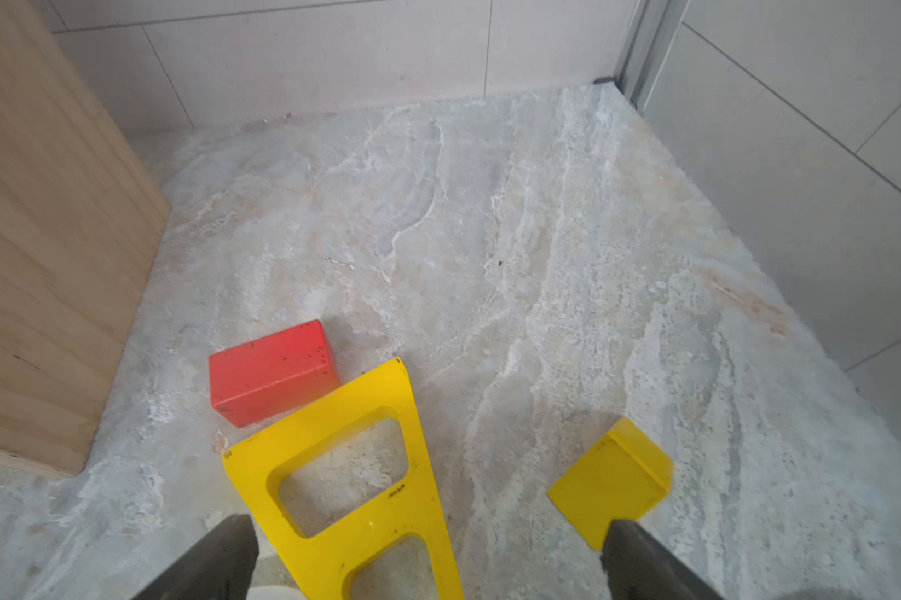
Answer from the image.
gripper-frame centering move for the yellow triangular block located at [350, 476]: 3.9 centimeters left; 5.7 centimeters down.
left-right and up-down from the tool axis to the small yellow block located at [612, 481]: 7.9 centimeters right; 3.9 centimeters down.
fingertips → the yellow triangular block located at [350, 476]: 9.9 centimeters.
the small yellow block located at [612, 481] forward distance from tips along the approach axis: 5.1 centimeters.
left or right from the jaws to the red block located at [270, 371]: Left.
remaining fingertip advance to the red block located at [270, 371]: 9.0 centimeters.
